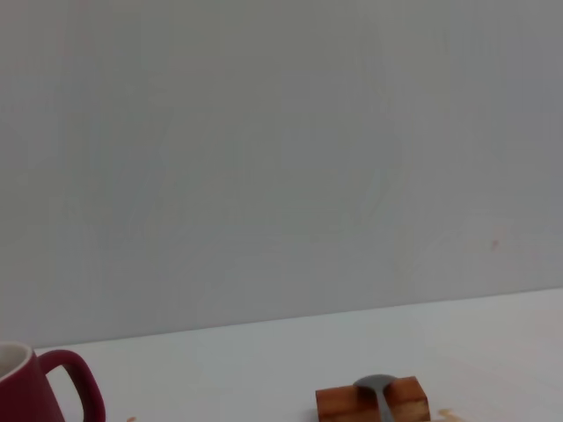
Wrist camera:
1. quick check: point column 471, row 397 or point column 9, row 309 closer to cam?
Point column 471, row 397
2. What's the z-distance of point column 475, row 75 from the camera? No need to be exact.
44 centimetres
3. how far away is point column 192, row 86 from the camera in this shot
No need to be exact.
44 centimetres
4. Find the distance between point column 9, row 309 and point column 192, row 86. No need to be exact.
27 centimetres
